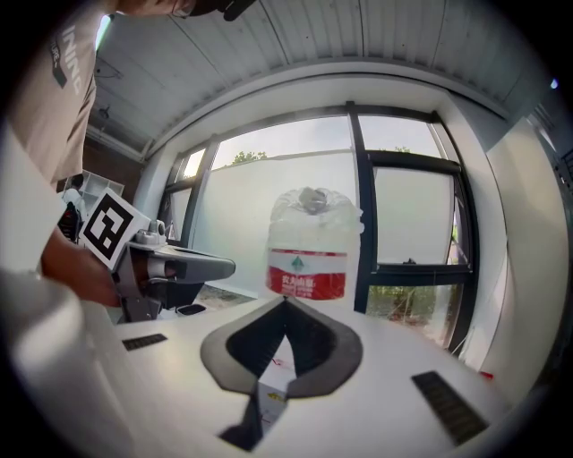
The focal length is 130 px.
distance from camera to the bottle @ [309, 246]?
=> 10.6 inches
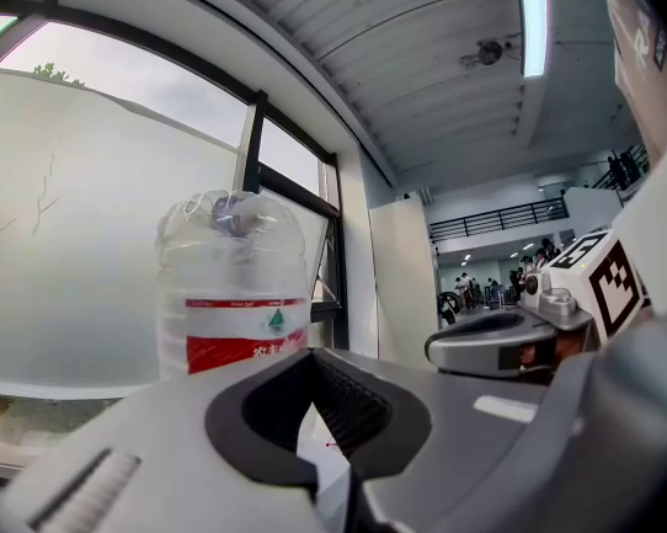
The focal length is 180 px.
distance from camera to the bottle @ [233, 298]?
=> 7.5 inches
